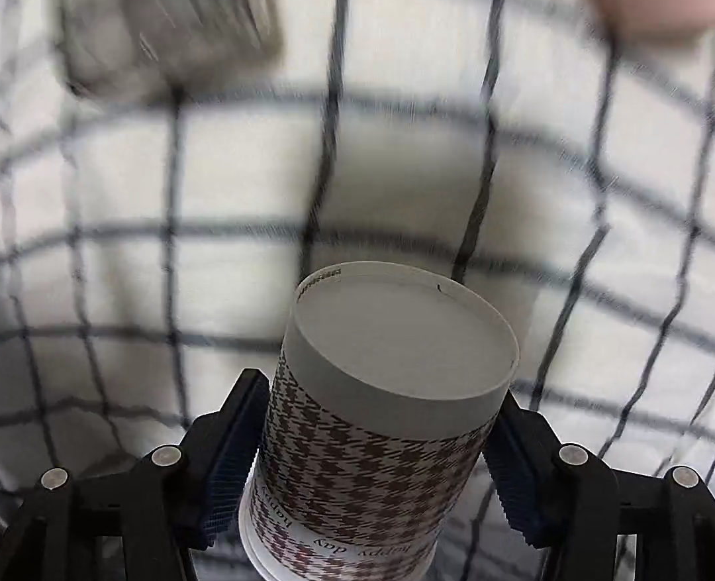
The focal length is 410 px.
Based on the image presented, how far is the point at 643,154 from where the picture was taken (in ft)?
0.409

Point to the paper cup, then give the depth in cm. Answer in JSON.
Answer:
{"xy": [382, 432], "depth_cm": 7.3}

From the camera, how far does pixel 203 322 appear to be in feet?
0.559

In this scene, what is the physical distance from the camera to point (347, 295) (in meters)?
0.091

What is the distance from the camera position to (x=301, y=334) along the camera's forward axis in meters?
0.079

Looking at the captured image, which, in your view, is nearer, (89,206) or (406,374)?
(406,374)

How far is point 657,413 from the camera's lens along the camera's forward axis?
0.549ft

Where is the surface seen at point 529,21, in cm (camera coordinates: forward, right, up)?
(11.3, 6.1, 9.6)

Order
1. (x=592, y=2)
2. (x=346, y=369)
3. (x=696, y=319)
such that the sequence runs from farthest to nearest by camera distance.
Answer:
(x=696, y=319), (x=592, y=2), (x=346, y=369)

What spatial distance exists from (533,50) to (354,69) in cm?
6.6

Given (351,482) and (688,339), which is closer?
(351,482)

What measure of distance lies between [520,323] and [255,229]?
11.2 centimetres

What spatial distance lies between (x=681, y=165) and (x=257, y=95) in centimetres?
17.3

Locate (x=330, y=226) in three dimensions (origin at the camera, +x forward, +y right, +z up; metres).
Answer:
(0.149, -0.010, 0.023)

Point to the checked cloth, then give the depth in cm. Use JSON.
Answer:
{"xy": [204, 214], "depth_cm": 15.2}

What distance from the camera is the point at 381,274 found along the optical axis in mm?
99

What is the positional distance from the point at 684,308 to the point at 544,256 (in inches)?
3.32

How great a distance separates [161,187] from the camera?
0.491ft

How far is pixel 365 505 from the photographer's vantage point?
7.9 cm
